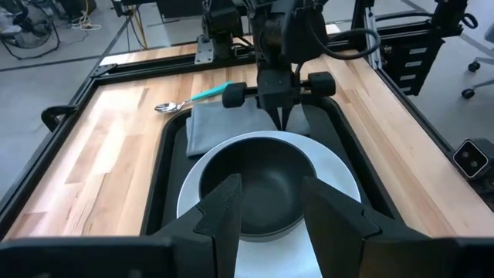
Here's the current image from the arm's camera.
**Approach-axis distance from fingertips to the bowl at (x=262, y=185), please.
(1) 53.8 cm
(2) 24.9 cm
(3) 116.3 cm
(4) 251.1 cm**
(2) 24.9 cm

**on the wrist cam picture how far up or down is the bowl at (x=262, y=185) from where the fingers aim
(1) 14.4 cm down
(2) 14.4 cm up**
(1) 14.4 cm down

